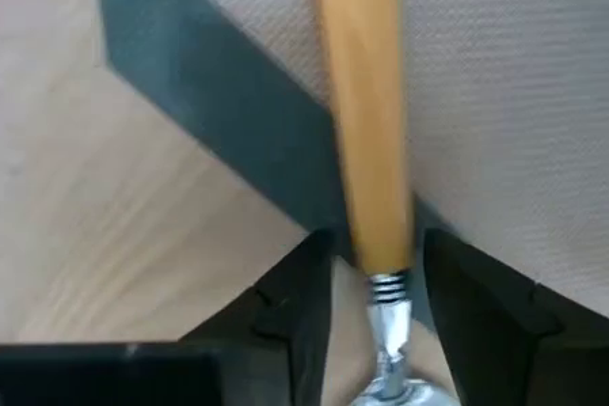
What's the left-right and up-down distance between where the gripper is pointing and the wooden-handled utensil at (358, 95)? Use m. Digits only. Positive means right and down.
[0.00, -0.04]
